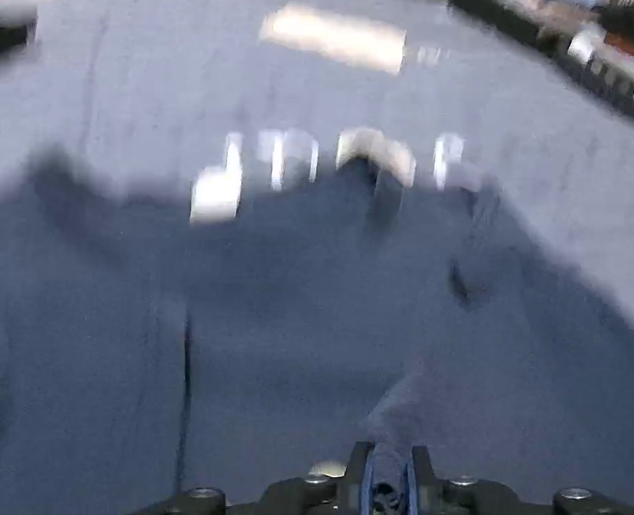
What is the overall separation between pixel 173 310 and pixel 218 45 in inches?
16.42

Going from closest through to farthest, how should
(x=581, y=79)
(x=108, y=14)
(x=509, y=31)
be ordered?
(x=108, y=14), (x=581, y=79), (x=509, y=31)

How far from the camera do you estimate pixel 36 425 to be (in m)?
0.15

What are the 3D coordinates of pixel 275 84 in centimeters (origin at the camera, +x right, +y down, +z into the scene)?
(-4.0, -15.5, 45.2)

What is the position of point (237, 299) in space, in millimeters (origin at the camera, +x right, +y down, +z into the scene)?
(-34, 17, 223)

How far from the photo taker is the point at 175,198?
27.7 cm

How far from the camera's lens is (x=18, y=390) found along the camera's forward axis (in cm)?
16.0

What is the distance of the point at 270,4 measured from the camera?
752 mm

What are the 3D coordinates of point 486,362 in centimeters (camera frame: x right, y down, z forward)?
(7.1, 4.4, 21.1)

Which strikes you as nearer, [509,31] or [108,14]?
[108,14]

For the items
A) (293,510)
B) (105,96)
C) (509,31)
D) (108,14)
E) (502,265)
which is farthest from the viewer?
(509,31)

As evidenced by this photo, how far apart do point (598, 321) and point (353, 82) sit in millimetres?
346

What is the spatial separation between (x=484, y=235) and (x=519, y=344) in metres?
0.08

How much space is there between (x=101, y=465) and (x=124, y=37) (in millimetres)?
522

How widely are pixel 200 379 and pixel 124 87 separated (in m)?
0.31

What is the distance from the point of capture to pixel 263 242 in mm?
257

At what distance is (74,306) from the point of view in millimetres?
195

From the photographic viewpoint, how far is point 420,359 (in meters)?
0.21

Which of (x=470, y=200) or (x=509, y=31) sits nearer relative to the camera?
(x=470, y=200)

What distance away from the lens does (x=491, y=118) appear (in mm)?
493

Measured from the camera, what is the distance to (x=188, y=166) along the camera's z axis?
0.31 meters

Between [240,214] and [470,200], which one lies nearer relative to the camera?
[240,214]

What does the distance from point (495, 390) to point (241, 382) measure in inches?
3.99
